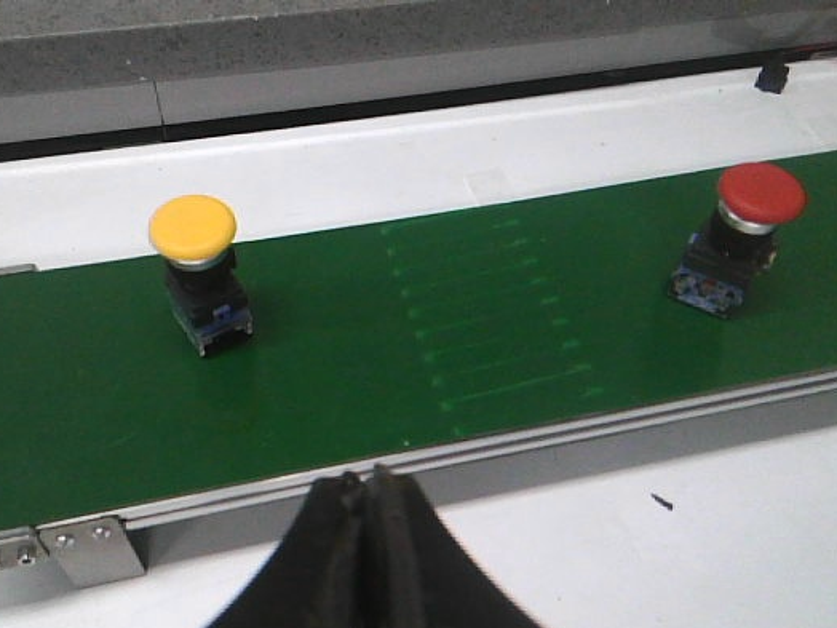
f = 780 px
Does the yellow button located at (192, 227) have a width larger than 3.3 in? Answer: no
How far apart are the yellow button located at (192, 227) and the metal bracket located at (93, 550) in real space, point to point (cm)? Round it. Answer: 15 cm
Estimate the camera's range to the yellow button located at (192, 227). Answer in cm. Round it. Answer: 34 cm
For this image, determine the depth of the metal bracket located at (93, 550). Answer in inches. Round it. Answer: 14 in
